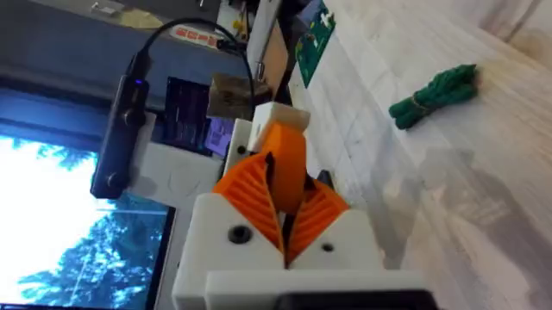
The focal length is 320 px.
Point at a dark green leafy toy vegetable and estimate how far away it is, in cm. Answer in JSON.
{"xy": [435, 95], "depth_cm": 29.6}
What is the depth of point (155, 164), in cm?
31.2
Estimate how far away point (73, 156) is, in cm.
292.6
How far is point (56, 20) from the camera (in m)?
2.844
